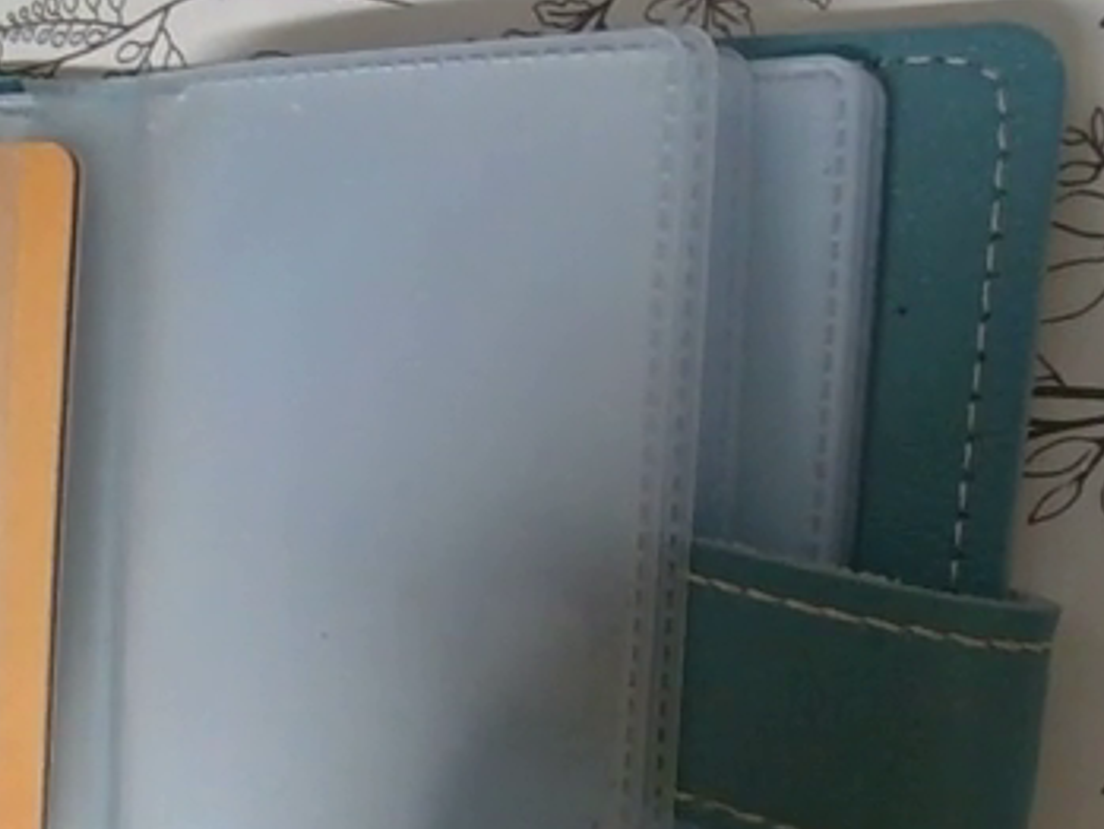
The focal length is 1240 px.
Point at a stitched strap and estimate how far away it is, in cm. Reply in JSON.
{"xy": [862, 732], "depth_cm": 8.9}
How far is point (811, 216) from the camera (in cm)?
9.5
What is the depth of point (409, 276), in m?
0.10
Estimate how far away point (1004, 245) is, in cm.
9.1
